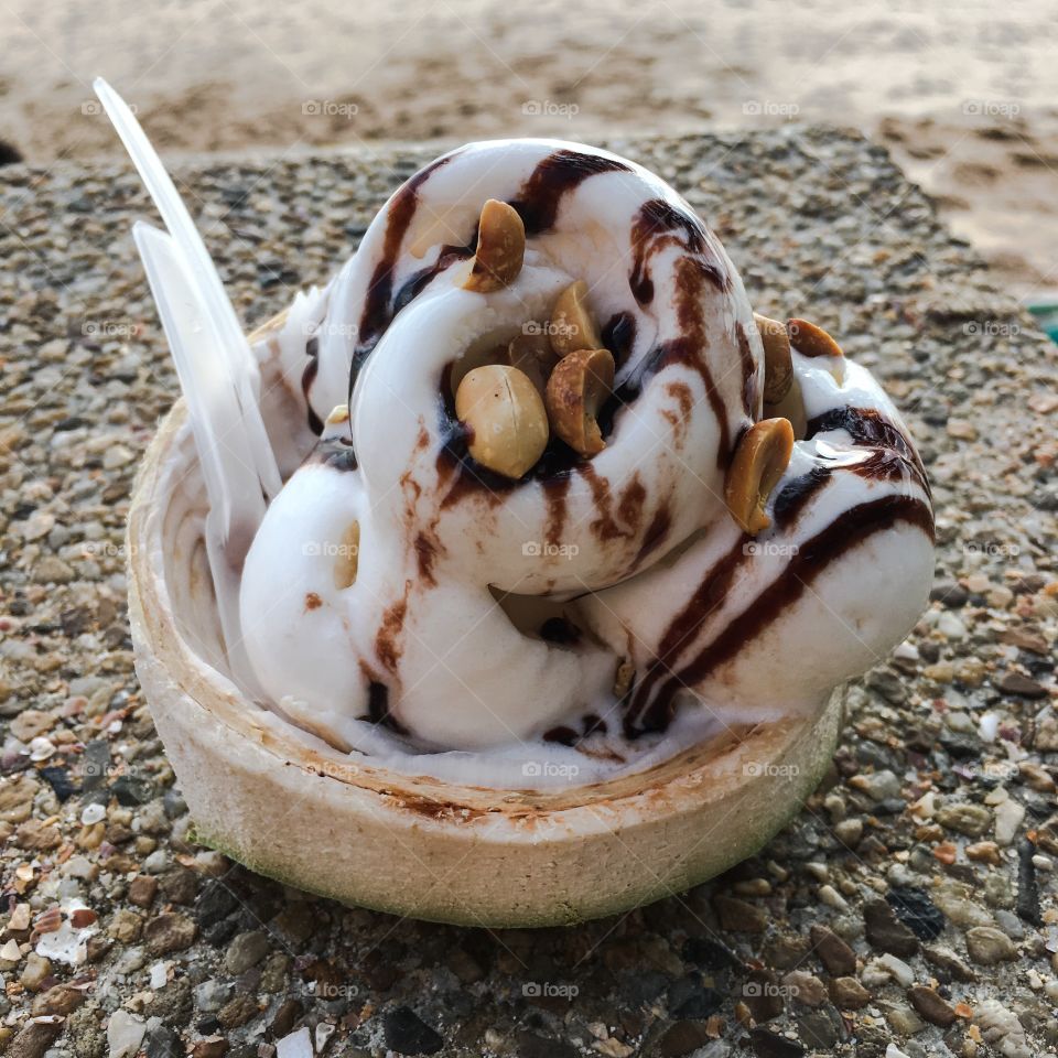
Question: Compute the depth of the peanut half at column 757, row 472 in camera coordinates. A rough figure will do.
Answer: ~27 centimetres.

